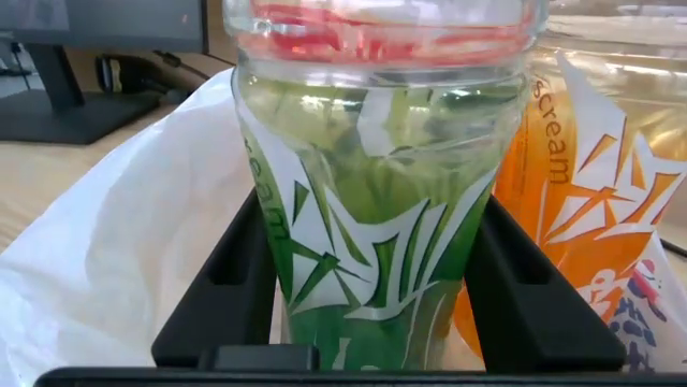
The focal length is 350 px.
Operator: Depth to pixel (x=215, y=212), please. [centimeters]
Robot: 20.9 centimeters or so.
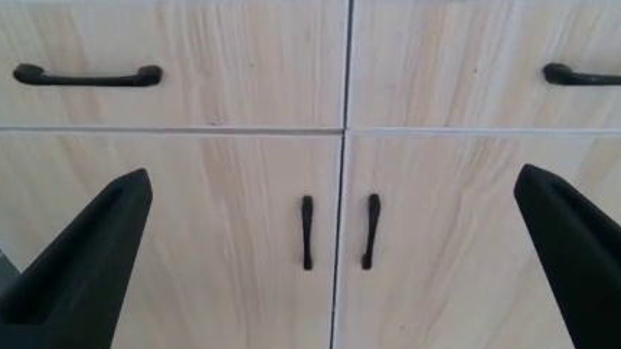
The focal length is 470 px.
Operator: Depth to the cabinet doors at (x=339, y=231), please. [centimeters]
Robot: 57.1 centimeters or so.
